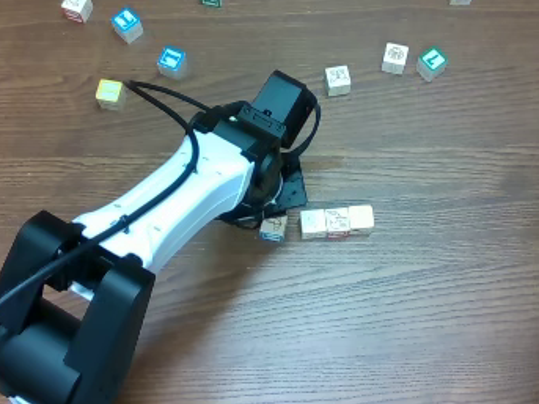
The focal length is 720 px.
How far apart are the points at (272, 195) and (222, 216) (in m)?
0.07
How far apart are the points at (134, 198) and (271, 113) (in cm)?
21.5
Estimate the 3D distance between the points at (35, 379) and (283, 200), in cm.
38.7
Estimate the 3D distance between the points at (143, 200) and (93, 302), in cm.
9.4
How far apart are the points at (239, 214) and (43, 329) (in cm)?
35.0
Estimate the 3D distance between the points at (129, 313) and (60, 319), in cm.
7.1
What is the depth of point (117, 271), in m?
0.46
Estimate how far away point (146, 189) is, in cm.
53.3
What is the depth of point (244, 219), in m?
0.80
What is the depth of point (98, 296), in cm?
45.0
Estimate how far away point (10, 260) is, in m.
0.46
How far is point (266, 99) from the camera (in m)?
0.70
